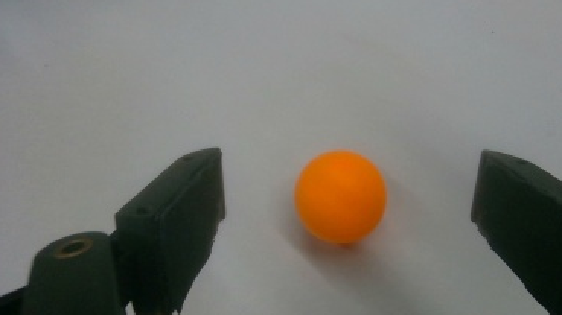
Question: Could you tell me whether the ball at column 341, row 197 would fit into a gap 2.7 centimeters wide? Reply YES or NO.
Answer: NO.

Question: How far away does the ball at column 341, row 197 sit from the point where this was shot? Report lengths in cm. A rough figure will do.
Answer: 13 centimeters.

